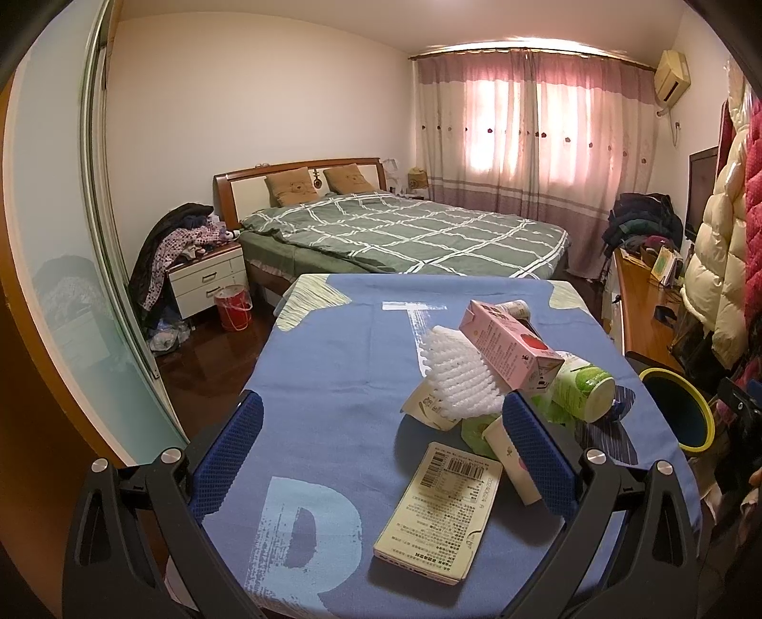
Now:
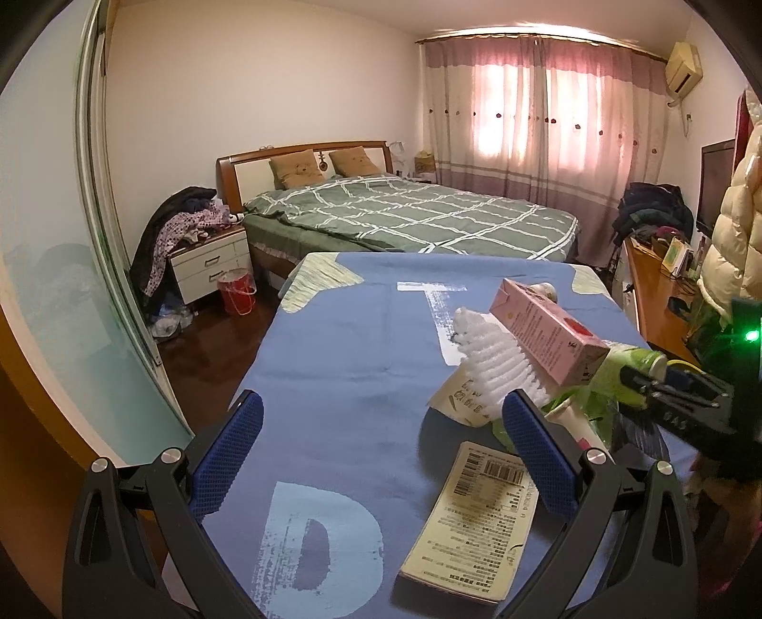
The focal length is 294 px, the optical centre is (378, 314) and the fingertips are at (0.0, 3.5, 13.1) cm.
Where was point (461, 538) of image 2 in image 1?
[425, 523]
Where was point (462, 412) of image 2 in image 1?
[431, 417]
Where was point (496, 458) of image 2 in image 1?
[459, 457]
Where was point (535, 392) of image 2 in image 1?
[493, 398]
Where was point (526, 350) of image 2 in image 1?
[487, 362]
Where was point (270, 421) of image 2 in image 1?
[268, 422]
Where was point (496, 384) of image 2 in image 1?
[453, 391]
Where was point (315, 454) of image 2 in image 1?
[305, 454]
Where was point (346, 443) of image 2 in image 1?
[332, 444]
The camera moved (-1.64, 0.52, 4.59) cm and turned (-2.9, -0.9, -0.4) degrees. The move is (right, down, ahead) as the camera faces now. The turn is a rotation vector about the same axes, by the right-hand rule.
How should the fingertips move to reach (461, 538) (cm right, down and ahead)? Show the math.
In image 1: (425, 523)
Lens distortion: too large to triangulate
Estimated depth ≈ 14.8 cm
Right of the camera ≈ 5.5 cm
Down from the camera ≈ 15.1 cm
Offset = (right, down, depth) − fingertips = (5.5, 15.1, 14.8) − (0.0, 3.5, 13.1) = (5.5, 11.6, 1.7) cm
If I closed now, would that point be between the fingertips? no
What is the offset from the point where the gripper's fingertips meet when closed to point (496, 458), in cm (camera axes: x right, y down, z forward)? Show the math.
In image 1: (459, 457)
Lens distortion: too large to triangulate
Estimated depth ≈ 19.9 cm
Right of the camera ≈ 9.4 cm
Down from the camera ≈ 11.5 cm
Offset = (right, down, depth) − fingertips = (9.4, 11.5, 19.9) − (0.0, 3.5, 13.1) = (9.4, 8.0, 6.8) cm
If I closed now, would that point be between the fingertips? no
